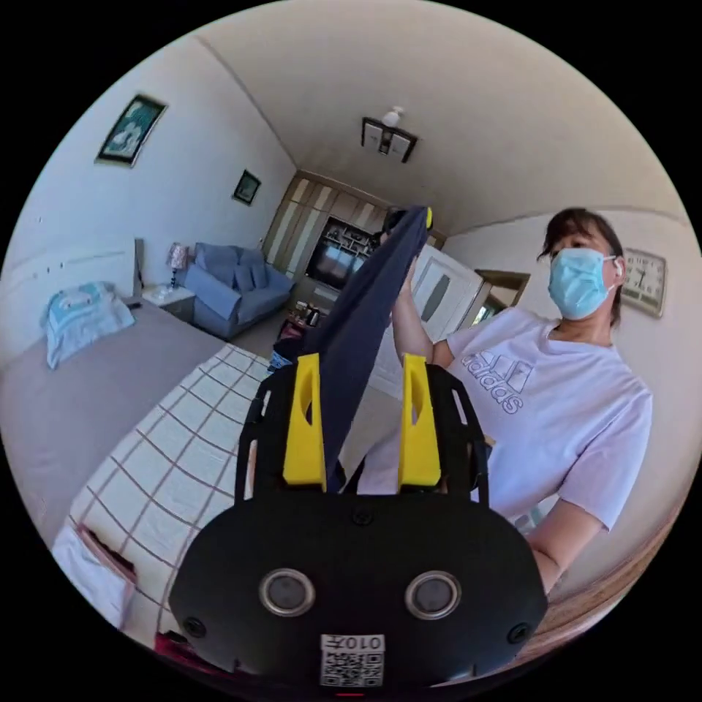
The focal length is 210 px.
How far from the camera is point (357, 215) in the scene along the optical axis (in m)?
3.426

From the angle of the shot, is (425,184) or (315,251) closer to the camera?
(425,184)

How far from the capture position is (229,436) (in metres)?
0.788

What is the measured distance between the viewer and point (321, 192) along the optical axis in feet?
10.407

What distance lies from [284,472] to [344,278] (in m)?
4.156

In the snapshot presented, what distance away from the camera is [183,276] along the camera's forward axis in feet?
5.903

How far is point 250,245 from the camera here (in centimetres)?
304.3

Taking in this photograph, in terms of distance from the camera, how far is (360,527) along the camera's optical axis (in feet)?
0.140

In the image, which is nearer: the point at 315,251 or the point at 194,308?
the point at 194,308

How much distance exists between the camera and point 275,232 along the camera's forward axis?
341.4 centimetres

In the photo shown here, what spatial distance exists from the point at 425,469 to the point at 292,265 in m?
4.285

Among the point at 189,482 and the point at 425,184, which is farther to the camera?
the point at 425,184

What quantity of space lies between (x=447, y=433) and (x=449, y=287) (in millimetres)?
2894

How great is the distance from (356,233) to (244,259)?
215.3cm

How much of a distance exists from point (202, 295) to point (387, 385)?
9.220ft

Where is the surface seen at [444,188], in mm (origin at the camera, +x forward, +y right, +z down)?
(2007, 1193, -2235)

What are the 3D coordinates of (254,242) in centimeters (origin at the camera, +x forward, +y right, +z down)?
(313.6, -181.4, -208.5)

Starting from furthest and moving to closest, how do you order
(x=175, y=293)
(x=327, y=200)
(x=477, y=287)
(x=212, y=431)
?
(x=327, y=200) > (x=477, y=287) > (x=175, y=293) > (x=212, y=431)

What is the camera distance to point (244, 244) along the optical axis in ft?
9.393

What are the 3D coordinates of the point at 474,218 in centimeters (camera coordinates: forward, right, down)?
(230.0, 178.4, -204.9)

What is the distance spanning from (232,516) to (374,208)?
4.462 m

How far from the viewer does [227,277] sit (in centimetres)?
234.2

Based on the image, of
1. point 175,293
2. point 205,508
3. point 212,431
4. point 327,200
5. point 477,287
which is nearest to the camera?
point 205,508
